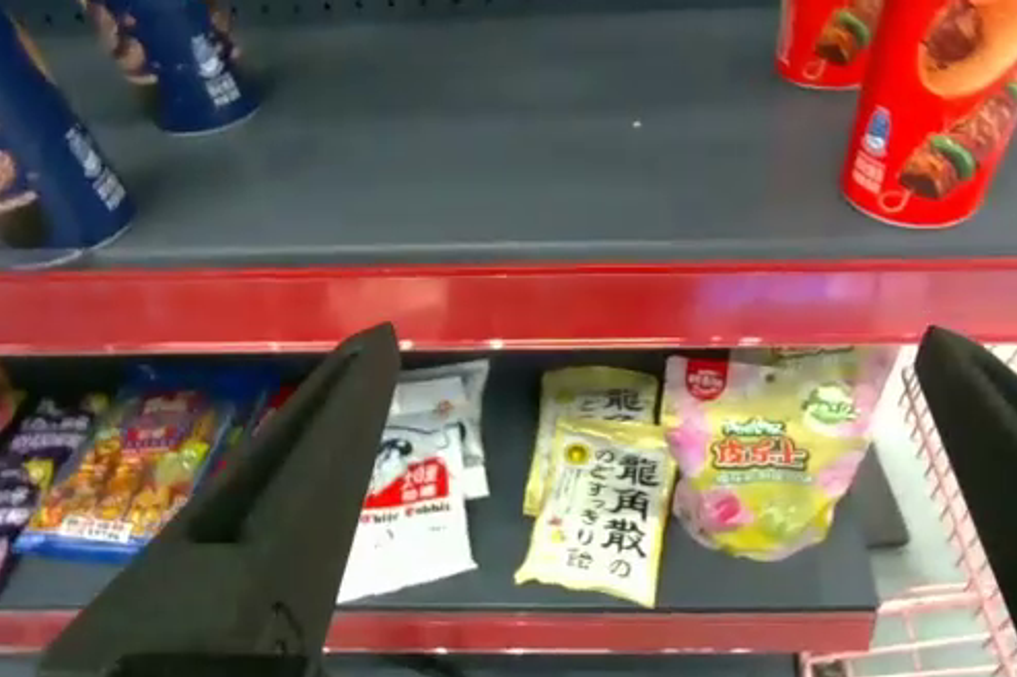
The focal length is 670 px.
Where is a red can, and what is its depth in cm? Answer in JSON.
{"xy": [943, 103], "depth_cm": 26.7}
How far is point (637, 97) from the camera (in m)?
0.41
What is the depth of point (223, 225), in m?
0.33
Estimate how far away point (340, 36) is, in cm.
48.6
